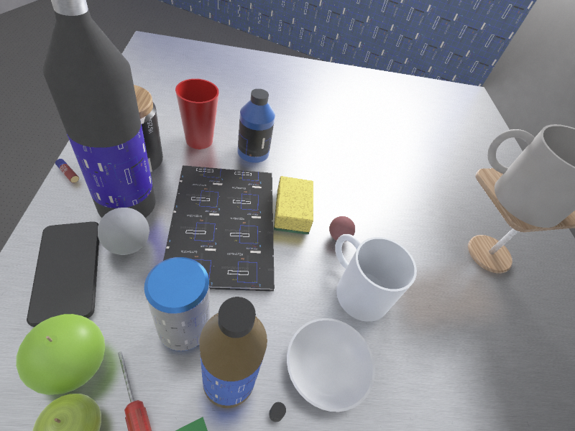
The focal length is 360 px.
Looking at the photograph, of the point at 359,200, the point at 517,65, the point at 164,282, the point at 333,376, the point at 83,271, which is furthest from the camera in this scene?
the point at 517,65

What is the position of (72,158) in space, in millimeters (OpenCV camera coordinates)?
(-371, -98, 621)

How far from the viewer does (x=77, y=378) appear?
373 millimetres

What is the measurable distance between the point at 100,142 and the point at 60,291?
202mm

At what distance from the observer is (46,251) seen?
49.8cm

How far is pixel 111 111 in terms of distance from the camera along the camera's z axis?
408mm

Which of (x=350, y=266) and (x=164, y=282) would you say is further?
(x=350, y=266)

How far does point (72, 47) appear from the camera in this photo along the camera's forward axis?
35.9 cm

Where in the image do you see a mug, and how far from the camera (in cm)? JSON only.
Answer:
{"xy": [380, 269], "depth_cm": 54.5}

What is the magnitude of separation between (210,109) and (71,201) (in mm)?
266

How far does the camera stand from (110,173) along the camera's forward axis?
18.49 inches

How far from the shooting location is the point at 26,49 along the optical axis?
2274mm

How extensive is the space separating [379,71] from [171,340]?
2.872 ft

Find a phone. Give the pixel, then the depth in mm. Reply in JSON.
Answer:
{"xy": [65, 272], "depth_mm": 484}

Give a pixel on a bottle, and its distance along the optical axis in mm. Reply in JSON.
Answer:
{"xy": [231, 353], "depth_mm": 305}

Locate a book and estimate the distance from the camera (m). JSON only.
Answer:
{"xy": [225, 226], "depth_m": 0.571}

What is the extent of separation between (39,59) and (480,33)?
9.060ft

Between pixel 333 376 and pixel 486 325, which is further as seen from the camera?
pixel 486 325

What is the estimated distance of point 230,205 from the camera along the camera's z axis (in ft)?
1.97

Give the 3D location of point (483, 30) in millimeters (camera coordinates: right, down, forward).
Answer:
(1226, -1159, 2258)

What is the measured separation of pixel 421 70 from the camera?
2.56 m
